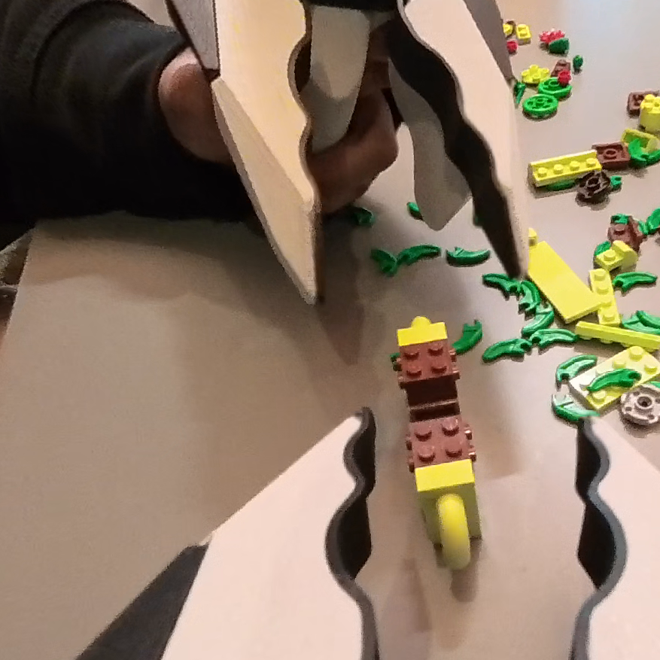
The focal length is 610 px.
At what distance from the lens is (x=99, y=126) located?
1.057ft

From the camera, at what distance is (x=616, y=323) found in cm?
22.2

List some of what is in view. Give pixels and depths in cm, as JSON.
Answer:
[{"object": "rounded lime peg", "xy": [452, 532], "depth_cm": 15.3}]

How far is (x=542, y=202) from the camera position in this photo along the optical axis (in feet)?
0.956

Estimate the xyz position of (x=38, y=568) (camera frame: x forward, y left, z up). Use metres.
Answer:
(0.213, 0.092, -0.080)

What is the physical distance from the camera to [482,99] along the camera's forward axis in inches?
8.11

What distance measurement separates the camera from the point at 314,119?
10.28 inches

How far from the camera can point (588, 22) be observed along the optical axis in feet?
1.356

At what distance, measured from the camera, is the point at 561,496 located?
17.8cm

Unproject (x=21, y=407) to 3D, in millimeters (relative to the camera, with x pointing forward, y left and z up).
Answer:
(272, 115, -35)

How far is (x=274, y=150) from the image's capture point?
186 millimetres
